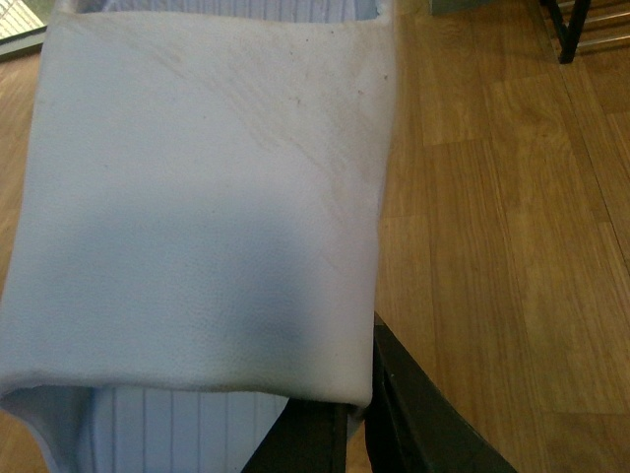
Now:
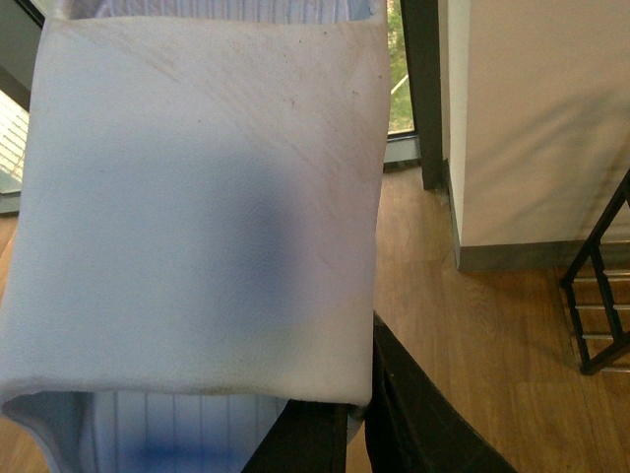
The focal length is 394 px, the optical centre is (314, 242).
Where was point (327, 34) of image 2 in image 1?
moved
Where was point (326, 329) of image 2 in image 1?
moved
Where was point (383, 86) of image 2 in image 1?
moved
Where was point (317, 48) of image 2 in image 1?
moved
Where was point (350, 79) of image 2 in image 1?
moved
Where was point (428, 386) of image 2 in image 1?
on the gripper
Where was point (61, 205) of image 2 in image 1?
moved
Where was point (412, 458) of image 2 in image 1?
on the gripper
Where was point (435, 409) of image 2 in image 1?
on the gripper
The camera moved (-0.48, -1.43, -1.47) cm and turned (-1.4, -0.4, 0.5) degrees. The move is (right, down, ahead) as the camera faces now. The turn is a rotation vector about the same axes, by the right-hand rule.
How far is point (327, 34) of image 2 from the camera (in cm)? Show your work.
Match in image 1: it moved, so can't triangulate
Estimated depth ≈ 7.6 cm
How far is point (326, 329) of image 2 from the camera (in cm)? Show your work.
Match in image 1: it moved, so can't triangulate
Estimated depth ≈ 6.8 cm
